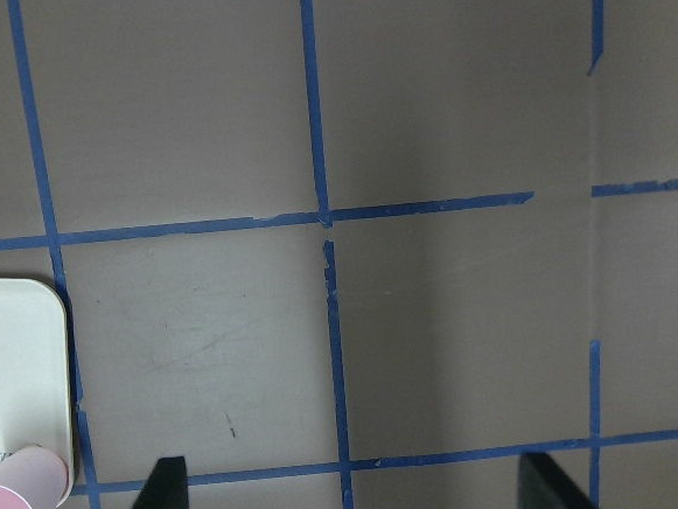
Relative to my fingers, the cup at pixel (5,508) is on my left.
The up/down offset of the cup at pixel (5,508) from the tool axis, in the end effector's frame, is 6.8 inches down.
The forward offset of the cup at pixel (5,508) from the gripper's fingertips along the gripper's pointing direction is 10.7 inches.
